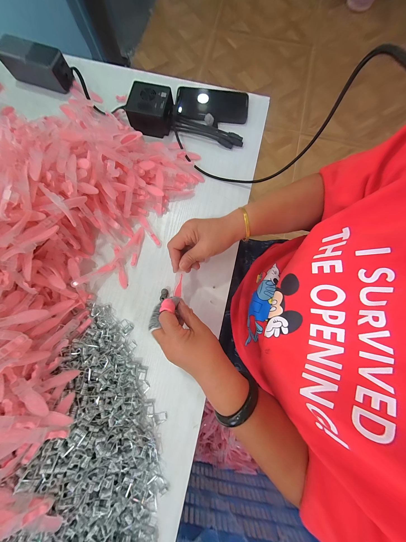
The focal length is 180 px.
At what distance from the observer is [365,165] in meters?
0.217

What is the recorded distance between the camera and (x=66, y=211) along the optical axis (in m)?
0.262

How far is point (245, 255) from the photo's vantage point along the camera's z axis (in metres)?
0.505

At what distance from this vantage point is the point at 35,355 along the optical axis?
243mm

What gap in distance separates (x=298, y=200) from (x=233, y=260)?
143 mm

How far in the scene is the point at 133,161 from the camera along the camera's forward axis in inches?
13.01

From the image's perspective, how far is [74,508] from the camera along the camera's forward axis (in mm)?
232

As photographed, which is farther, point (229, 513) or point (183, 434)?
point (229, 513)

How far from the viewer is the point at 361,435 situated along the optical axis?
150mm

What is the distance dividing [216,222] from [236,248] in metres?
0.088

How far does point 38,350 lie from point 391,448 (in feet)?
1.290

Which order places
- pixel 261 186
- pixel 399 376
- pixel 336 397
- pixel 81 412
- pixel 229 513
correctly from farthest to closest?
pixel 261 186
pixel 229 513
pixel 81 412
pixel 336 397
pixel 399 376

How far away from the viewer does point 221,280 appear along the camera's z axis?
1.106 ft

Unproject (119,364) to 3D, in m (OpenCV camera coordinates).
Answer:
(-0.140, 0.157, 0.303)

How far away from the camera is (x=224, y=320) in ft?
1.702

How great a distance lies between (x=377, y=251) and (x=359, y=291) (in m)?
0.045

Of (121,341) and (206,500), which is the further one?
(206,500)

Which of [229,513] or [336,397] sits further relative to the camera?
[229,513]

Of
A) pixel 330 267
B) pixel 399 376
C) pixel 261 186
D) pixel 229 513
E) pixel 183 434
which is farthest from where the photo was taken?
pixel 261 186

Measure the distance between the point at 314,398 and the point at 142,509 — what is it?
314 millimetres

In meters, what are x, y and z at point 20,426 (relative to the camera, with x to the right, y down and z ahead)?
(-0.215, 0.183, 0.212)

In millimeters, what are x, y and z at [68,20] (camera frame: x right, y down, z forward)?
(-760, -1416, 1019)

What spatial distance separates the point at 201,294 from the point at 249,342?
15.6 cm
